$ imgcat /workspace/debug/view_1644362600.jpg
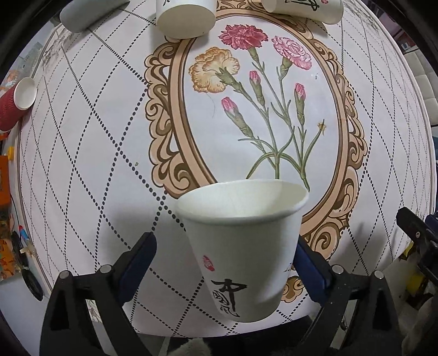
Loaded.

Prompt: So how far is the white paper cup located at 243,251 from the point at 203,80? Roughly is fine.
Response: 13 cm or so.

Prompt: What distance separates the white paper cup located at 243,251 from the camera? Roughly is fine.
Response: It's 7 cm away.

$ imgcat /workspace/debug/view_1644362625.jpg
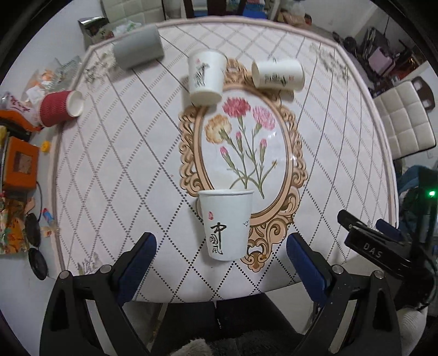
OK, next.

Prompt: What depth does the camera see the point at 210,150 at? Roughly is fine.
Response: It's roughly 27 cm from the lens.

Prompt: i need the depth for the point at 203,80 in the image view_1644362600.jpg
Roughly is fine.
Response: It's about 13 cm away.

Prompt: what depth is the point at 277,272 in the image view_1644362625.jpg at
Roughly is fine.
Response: The point at 277,272 in the image view_1644362625.jpg sits about 25 cm away.

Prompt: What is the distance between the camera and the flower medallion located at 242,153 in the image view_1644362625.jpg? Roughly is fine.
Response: About 27 cm.

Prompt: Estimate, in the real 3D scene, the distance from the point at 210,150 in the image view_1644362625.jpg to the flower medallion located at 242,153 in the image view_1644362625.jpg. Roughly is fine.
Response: Looks like 5 cm.

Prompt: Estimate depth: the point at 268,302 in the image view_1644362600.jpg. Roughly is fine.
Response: Approximately 8 cm.

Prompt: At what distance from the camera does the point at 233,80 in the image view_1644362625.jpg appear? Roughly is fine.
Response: It's roughly 29 cm from the lens.

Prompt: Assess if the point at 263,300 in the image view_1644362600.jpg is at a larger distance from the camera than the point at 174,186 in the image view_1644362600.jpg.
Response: no

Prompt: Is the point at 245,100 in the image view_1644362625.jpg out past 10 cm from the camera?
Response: yes

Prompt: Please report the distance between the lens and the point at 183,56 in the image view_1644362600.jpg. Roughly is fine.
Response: 12 cm, roughly.

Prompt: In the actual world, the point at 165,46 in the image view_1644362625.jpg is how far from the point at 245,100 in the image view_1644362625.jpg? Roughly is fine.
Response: Somewhere around 26 cm.

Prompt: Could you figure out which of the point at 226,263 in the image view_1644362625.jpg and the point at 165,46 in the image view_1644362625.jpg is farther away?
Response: The point at 165,46 in the image view_1644362625.jpg, I'd say.

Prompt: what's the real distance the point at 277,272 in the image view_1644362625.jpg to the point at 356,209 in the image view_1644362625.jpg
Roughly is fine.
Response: My estimate is 22 cm.

